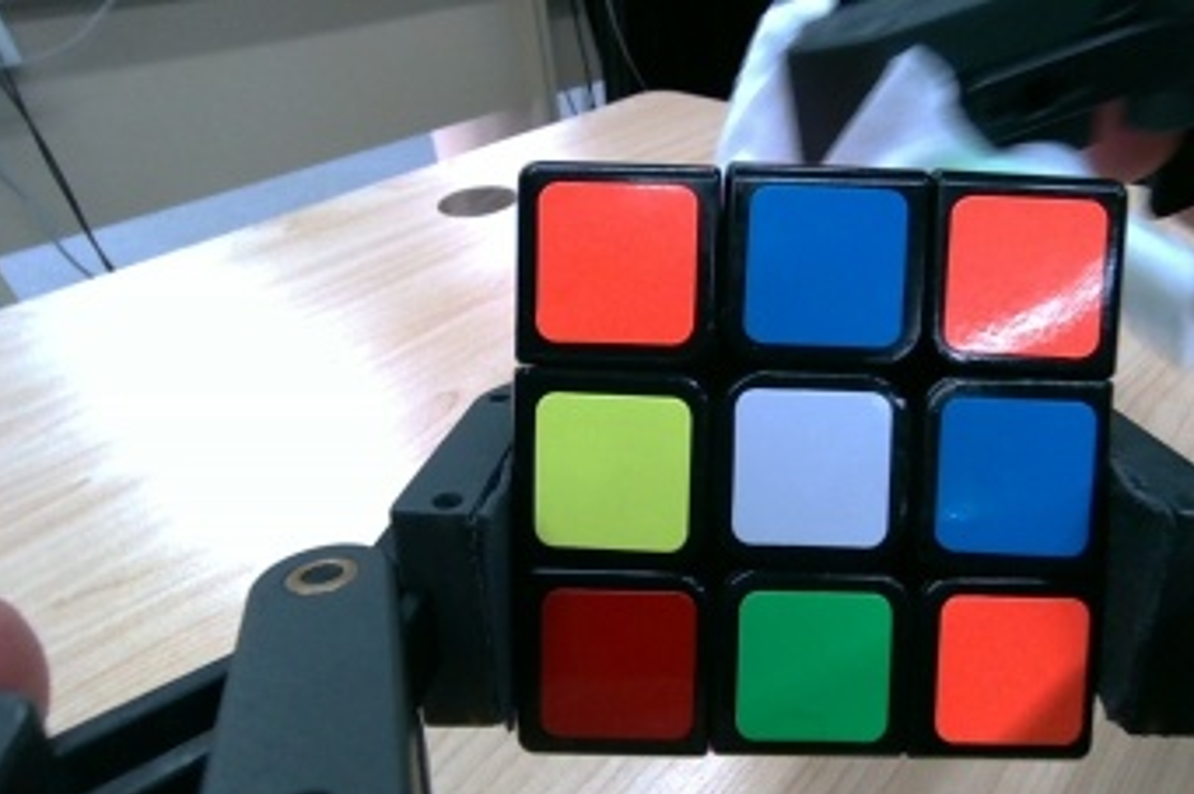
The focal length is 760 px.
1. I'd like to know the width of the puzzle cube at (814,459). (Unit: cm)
Approximately 6.0 centimetres.
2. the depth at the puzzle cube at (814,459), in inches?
Around 3.1 inches.
